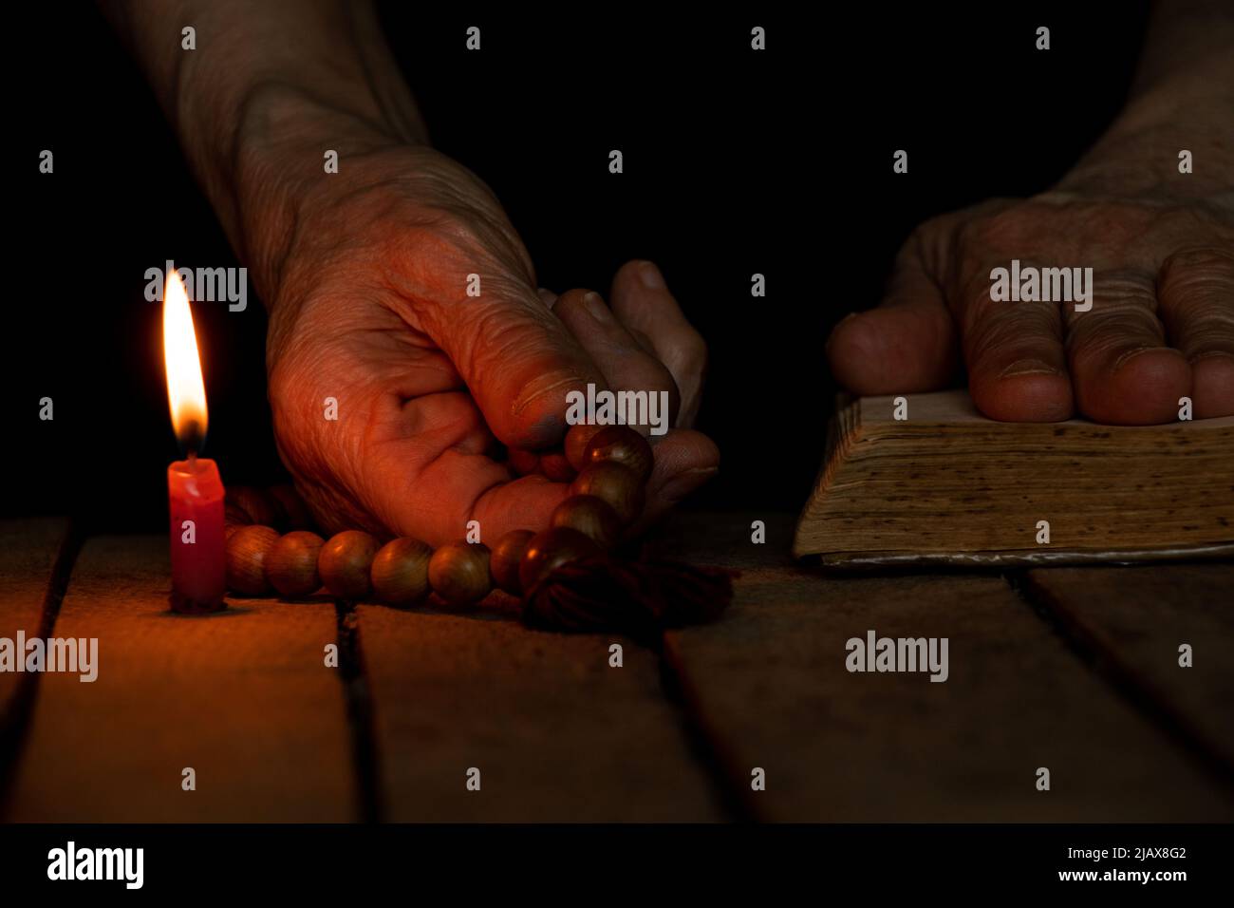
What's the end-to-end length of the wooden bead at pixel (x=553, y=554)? about 0.8 in
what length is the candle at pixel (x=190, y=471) about 3.4 in
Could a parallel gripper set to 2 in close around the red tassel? yes
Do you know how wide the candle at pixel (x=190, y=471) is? about 0.5 in
